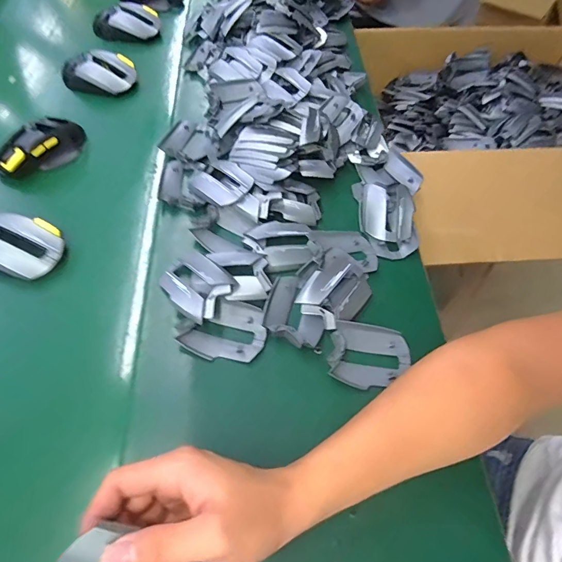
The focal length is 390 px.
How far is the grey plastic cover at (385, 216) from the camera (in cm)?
46.0
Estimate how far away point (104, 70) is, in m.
0.554
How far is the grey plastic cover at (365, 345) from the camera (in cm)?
36.9
